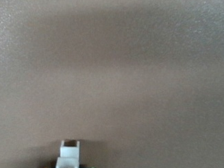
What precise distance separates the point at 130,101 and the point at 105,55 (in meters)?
0.031

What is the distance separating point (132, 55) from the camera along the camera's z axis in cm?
15.1

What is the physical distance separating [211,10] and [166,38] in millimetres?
28

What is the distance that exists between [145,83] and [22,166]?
8.9cm

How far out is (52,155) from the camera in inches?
6.15

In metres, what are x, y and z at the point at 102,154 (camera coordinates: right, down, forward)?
(-0.006, 0.043, 0.160)

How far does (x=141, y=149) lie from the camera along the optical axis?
0.162 metres

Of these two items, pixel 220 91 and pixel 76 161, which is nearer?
pixel 76 161

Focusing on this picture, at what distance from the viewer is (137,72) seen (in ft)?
0.504

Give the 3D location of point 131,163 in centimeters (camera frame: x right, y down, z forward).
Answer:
(1.2, 4.9, 16.3)

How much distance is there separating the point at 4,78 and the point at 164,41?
92 millimetres

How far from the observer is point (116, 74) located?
15.2cm

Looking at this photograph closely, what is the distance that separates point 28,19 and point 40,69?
0.091 feet

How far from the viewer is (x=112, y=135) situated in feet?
0.520

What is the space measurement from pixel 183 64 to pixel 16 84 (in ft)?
0.312

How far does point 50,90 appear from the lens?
0.149m

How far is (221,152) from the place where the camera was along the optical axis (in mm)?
169

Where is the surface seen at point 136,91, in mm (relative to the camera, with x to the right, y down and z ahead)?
(14, 5, 156)

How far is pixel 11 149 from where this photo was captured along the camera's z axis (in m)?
0.152
